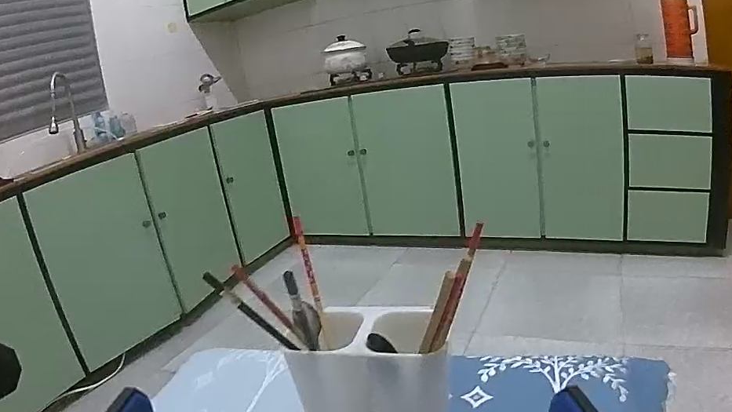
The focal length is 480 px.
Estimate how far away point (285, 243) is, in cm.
255.1
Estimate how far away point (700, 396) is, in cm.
99.2
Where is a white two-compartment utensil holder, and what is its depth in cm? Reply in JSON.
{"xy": [352, 389], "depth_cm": 42.6}
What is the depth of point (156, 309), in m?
1.77
